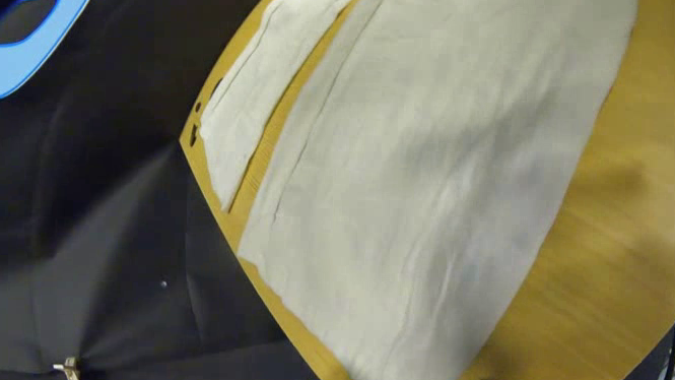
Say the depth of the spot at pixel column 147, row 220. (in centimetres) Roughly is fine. 57 cm.
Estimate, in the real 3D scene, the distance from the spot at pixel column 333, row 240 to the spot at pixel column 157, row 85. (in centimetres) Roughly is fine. 56 cm.
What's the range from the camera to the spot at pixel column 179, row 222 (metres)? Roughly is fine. 0.62 m.
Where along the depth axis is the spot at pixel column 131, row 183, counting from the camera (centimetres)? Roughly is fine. 56 cm.
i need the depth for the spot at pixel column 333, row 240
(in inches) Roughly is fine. 8 in.
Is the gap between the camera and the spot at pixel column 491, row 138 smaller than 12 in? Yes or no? Yes.
